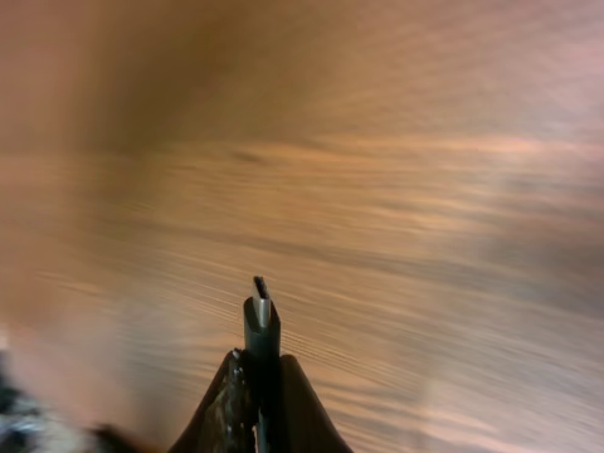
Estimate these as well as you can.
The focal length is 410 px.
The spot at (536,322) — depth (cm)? Approximately 21.7 cm.
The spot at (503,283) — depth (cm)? Approximately 22.4 cm.
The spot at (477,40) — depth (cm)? Approximately 21.3 cm.
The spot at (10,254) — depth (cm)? Approximately 68.9 cm.
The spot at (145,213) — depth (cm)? Approximately 41.5 cm.
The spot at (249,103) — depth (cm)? Approximately 30.9 cm.
